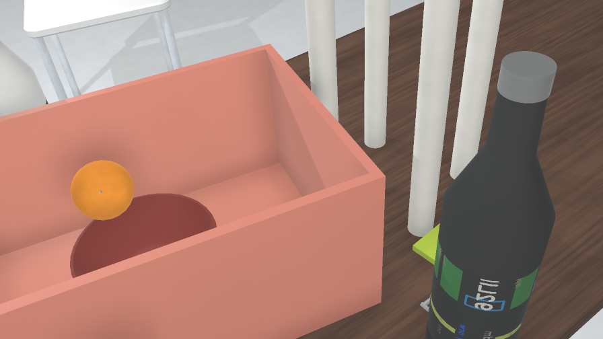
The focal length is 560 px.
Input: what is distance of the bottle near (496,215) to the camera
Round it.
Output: 36 cm.
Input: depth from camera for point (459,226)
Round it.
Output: 38 cm.
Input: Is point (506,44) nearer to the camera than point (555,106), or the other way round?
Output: Point (555,106).
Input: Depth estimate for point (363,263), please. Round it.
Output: 51 cm.
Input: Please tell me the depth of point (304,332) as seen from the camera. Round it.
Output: 54 cm.
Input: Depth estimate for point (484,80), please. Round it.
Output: 60 cm.
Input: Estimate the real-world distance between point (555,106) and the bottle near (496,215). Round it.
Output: 50 cm.
